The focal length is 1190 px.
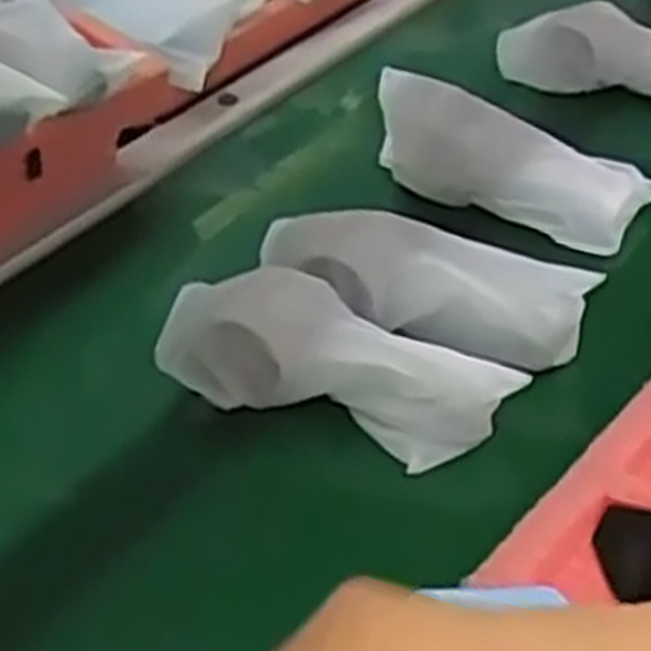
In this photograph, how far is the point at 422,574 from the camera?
0.64 metres

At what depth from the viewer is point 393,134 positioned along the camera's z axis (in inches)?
30.69

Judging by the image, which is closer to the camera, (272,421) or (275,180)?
(272,421)

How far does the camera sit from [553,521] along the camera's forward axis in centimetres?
51.3

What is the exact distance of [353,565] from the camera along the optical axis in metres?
0.64

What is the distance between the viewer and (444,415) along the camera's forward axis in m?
0.60

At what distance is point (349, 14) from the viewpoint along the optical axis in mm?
1018

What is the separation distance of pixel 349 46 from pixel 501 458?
0.48 m

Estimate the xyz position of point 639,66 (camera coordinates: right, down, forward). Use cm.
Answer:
(23.4, -19.3, 87.6)

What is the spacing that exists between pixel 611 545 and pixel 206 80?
64.1cm

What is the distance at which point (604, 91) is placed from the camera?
2.928 ft

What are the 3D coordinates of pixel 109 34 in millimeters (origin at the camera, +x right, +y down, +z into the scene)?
(-146, -199, 831)

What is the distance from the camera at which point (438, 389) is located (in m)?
0.60

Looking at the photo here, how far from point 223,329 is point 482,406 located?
143 millimetres

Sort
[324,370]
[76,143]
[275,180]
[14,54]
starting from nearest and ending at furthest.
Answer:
[324,370]
[14,54]
[76,143]
[275,180]

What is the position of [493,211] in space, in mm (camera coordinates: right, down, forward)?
(108, -74, 763)

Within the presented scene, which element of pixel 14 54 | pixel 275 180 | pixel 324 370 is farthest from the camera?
pixel 275 180

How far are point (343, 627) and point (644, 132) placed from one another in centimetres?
71.0

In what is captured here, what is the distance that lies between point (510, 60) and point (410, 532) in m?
0.41

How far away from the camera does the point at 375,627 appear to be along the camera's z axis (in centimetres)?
25.7

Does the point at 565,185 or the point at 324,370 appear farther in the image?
the point at 565,185

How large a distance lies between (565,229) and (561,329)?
4.80 inches
